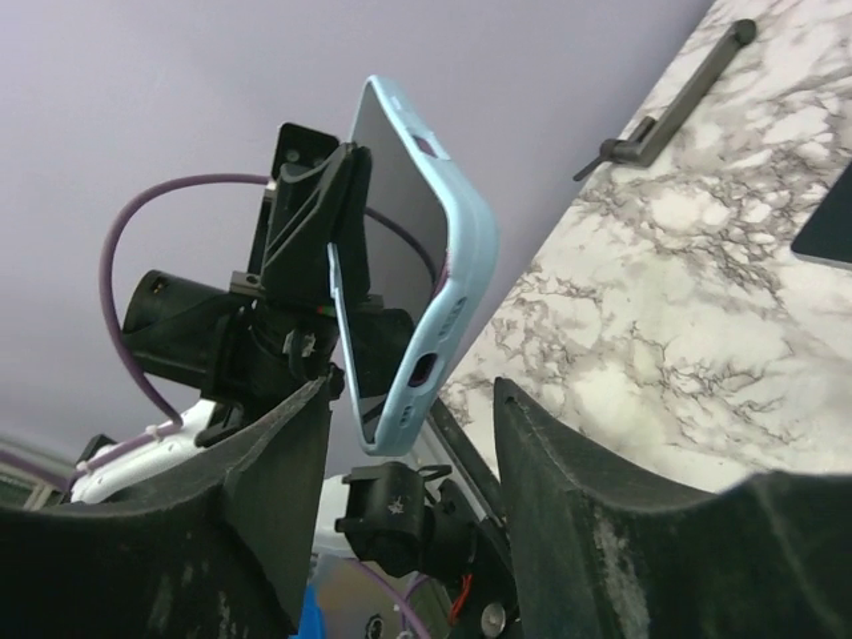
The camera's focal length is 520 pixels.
Question: Compute the depth of the phone located at (x=430, y=229) in camera coordinates. (in inches)
Answer: 4.9

Question: Say how far the tool tip is from the light blue case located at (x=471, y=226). (in inches)
Answer: 2.3

Question: aligned with the phone located at (x=430, y=229) within 0.8 inches? Reply YES or NO.
Answer: NO.

